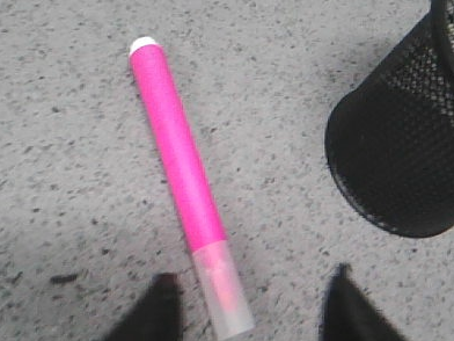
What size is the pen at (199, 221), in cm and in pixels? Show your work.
True span ≈ 13.0 cm
Edges: (141, 38), (236, 334)
Apparent span = √((236 − 141)² + (334 − 38)²) = 311 px
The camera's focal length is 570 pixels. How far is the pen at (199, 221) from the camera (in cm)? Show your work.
Distance from the camera = focal length × true span ÷ apparent span = 570 × 13.0 ÷ 311 = 23.8 cm
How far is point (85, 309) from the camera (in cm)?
21.1
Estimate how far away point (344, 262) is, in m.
0.255
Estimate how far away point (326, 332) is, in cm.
12.6
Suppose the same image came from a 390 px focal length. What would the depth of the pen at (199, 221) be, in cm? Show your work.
Distance from the camera = focal length × true span ÷ apparent span = 390 × 13.0 ÷ 311 = 16.3 cm
